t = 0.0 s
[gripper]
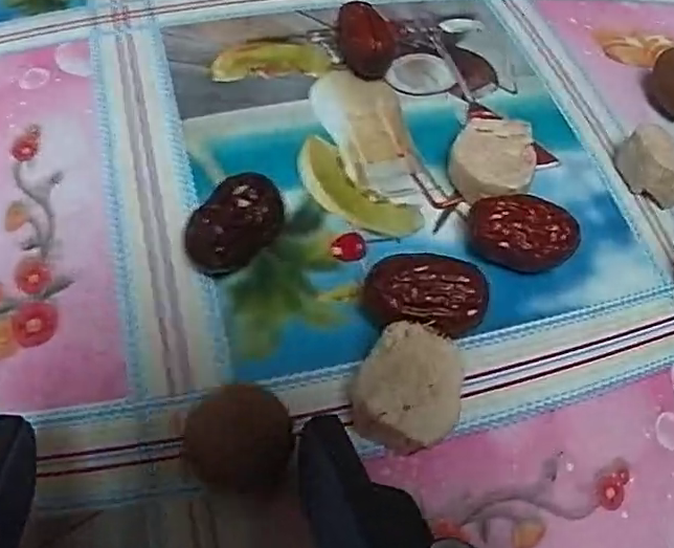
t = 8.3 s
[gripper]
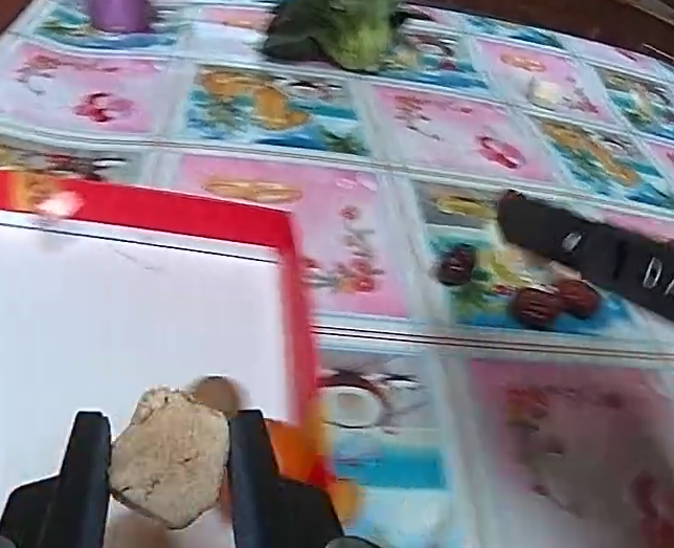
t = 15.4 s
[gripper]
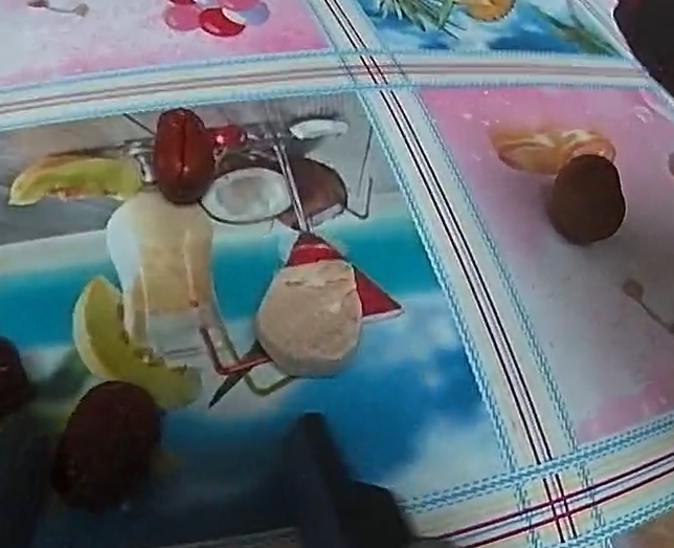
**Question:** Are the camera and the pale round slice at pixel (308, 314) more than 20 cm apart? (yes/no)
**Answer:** No

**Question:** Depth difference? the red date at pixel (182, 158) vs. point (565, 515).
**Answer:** About 2.1 cm

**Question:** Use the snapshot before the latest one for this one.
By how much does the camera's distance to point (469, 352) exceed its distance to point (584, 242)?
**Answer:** About 10.3 cm

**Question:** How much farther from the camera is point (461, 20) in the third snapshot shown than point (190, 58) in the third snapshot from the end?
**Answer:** 5.9 cm

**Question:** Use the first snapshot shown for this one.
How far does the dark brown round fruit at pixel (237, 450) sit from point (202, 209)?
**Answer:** About 5.7 cm

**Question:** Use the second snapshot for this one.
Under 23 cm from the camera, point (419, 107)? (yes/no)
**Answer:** No

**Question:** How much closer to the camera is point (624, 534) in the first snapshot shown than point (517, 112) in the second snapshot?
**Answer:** 41.9 cm

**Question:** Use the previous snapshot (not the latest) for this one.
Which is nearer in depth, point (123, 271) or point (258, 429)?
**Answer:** Point (258, 429)

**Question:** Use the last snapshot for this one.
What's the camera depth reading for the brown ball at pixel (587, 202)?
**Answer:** About 17.6 cm

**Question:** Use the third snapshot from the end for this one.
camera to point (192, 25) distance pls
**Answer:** About 20.0 cm

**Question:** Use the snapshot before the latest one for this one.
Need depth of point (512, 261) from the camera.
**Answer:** About 36.4 cm

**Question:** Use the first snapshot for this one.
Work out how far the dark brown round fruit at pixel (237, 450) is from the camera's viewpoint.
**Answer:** About 11.1 cm

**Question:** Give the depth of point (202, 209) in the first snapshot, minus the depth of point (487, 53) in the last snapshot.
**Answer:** -9.7 cm

